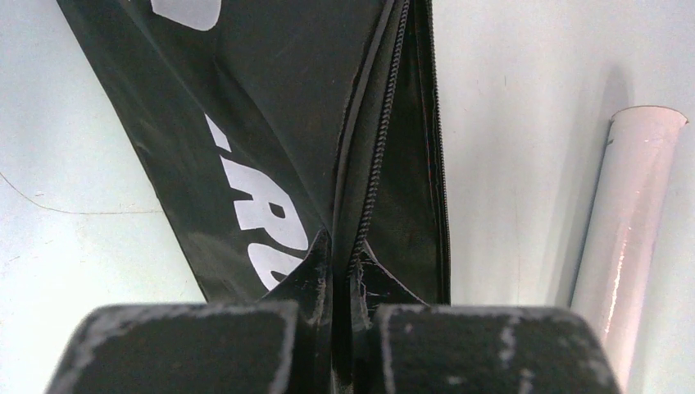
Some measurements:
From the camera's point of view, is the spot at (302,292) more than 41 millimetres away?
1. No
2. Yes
2
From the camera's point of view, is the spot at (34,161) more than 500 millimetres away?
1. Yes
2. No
2
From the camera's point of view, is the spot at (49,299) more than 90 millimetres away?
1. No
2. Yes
2
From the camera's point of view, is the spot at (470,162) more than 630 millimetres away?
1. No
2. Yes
1
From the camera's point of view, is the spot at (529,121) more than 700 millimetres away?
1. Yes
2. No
2
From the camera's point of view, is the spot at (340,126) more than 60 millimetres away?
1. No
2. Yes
2
